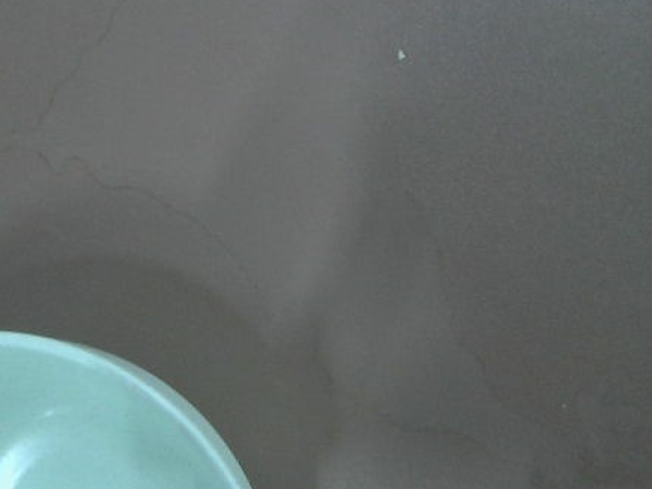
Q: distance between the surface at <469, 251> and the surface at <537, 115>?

1.7 inches

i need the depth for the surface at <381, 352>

Estimated at 8.1 inches.

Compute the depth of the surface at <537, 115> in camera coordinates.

It's 8.0 inches away.

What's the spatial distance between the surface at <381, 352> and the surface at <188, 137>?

It's about 3.5 inches.

